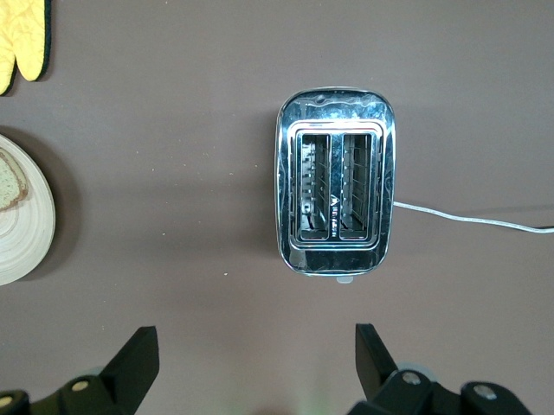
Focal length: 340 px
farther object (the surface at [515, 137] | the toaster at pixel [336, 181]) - the surface at [515, 137]
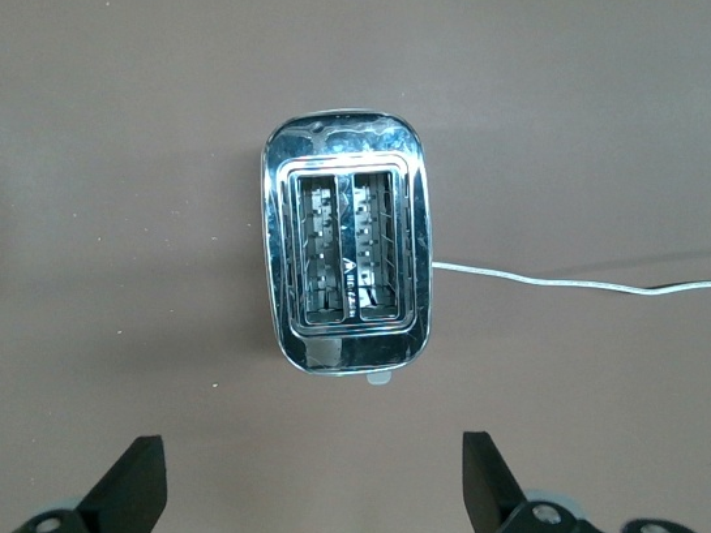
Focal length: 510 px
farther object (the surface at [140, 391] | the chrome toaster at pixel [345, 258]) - the surface at [140, 391]
